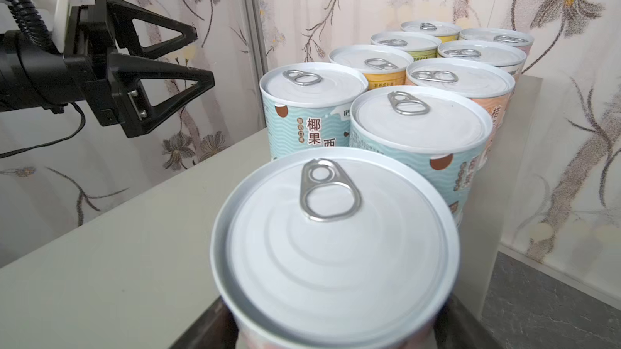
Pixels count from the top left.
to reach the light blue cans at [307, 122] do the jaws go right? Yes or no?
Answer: No
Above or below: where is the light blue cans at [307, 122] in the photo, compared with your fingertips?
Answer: Above
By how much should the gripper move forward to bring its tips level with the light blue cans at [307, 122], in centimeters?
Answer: Approx. 9.0cm
